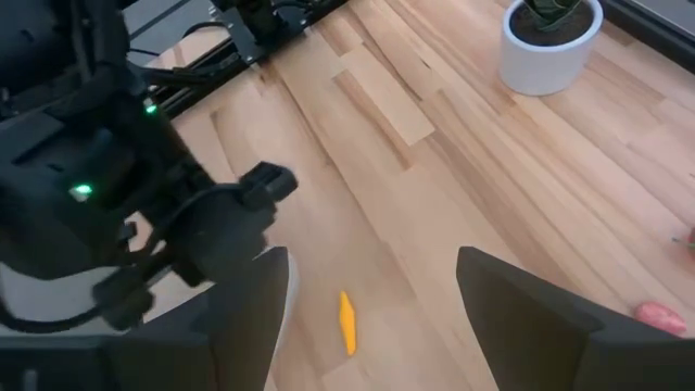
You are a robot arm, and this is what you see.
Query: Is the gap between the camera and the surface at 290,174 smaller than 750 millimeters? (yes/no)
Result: Yes.
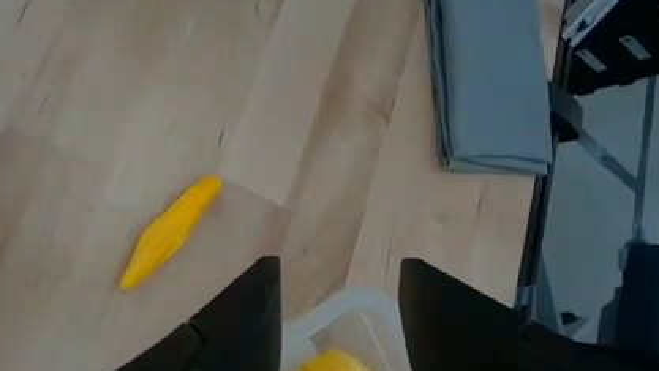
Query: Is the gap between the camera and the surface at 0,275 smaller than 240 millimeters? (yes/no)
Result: Yes.
